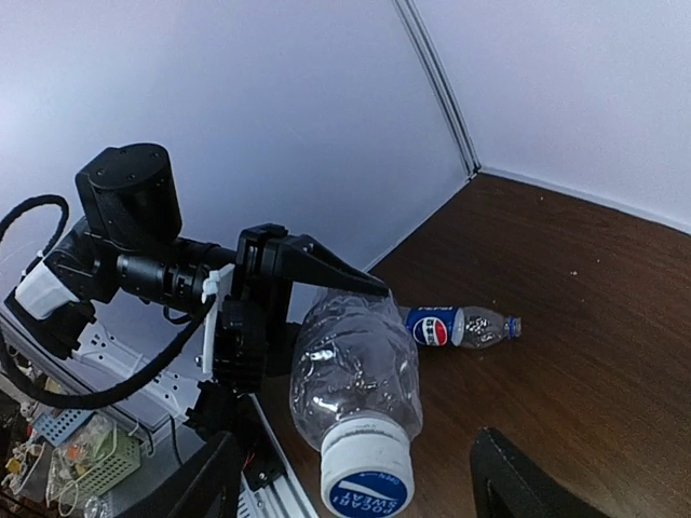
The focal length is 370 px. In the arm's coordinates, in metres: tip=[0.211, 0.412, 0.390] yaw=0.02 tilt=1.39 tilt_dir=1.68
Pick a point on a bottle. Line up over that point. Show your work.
Bottle: pixel (356, 409)
Going straight down, the gripper lands at: (371, 464)
Offset right in the picture ~ -0.011 m
Offset up in the picture ~ 0.031 m
Picture right, in the arm's axes = (cos(yaw), sin(yaw)) = (cos(0.02), sin(0.02)) = (1.000, 0.020)
Picture up, in the arm's axes = (-sin(yaw), cos(yaw)) = (-0.020, 1.000)
Move = offset right * picture right + offset up * picture up = -0.011 * (1.000, 0.020) + 0.031 * (-0.020, 1.000) = (-0.012, 0.031) m
Target = tip + move = (0.211, 0.412) + (-0.012, 0.031) = (0.199, 0.443) m
Distance to move = sqrt((-0.012)**2 + 0.031**2) = 0.033 m
Lined up before moving (within 0.02 m)? 0.033 >= 0.02, so no
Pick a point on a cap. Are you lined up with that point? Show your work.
Cap: pixel (368, 482)
Going straight down, the gripper lands at: (371, 464)
Offset right in the picture ~ -0.003 m
Offset up in the picture ~ -0.005 m
Picture right, in the arm's axes = (cos(yaw), sin(yaw)) = (cos(0.02), sin(0.02)) = (1.000, 0.020)
Picture up, in the arm's axes = (-sin(yaw), cos(yaw)) = (-0.020, 1.000)
Move = offset right * picture right + offset up * picture up = -0.003 * (1.000, 0.020) + (-0.005) * (-0.020, 1.000) = (-0.003, -0.005) m
Target = tip + move = (0.211, 0.412) + (-0.003, -0.005) = (0.208, 0.407) m
Distance to move = sqrt((-0.003)**2 + (-0.005)**2) = 0.006 m
Lined up (within 0.02 m)? 0.006 < 0.02, so yes
